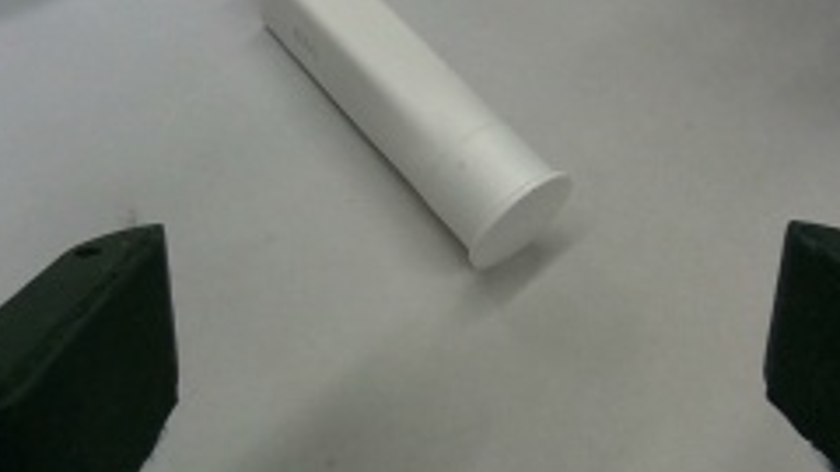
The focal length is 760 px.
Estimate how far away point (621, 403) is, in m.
0.154
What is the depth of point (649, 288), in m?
0.172
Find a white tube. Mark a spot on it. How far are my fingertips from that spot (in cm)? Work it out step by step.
Where the fingertips would meet: at (477, 260), depth ≈ 11.4 cm
White tube: at (481, 180), depth ≈ 15.2 cm
Forward = object depth - fingertip depth = 15.2 - 11.4 = 3.8 cm
Right of the fingertips ≈ 0.4 cm
Down from the fingertips ≈ -1.4 cm
Total distance = √(forward² + right² + down²) = √(3.8² + 0.4² + (-1.4)²) = 4.1 cm
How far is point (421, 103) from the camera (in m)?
0.161
